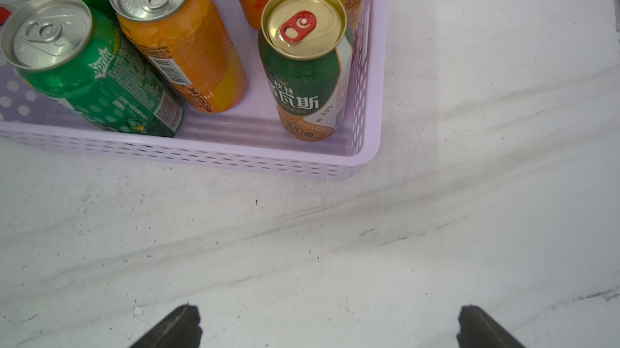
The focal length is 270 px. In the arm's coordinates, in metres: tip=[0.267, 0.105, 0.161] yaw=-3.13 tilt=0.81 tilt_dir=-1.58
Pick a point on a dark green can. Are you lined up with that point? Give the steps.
Dark green can: at (70, 52)
Spot straight below the gripper: (327, 290)
Offset right in the picture ≈ -0.158 m
Offset up in the picture ≈ 0.132 m
Picture right, in the arm's axes = (cos(yaw), sin(yaw)) = (cos(-3.13), sin(-3.13)) = (-1.000, -0.012)
Picture up, in the arm's axes = (-sin(yaw), cos(yaw)) = (0.012, -1.000)
Move = offset right × picture right + offset up × picture up = -0.158 × (-1.000, -0.012) + 0.132 × (0.012, -1.000) = (0.160, -0.130) m
Goal = tip + move = (0.267, 0.105) + (0.160, -0.130) = (0.427, -0.025) m
Distance to move = √(0.160² + (-0.130)²) = 0.206 m
Lined up (within 0.02 m)? 0.206 ≥ 0.02, so no
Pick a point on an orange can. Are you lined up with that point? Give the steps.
Orange can: at (161, 0)
Spot straight below the gripper: (327, 290)
Offset right in the picture ≈ -0.110 m
Offset up in the picture ≈ 0.169 m
Picture right, in the arm's axes = (cos(yaw), sin(yaw)) = (cos(-3.13), sin(-3.13)) = (-1.000, -0.012)
Picture up, in the arm's axes = (-sin(yaw), cos(yaw)) = (0.012, -1.000)
Move = offset right × picture right + offset up × picture up = -0.110 × (-1.000, -0.012) + 0.169 × (0.012, -1.000) = (0.112, -0.168) m
Goal = tip + move = (0.267, 0.105) + (0.112, -0.168) = (0.379, -0.063) m
Distance to move = √(0.112² + (-0.168)²) = 0.202 m
Lined up (within 0.02 m)? 0.202 ≥ 0.02, so no
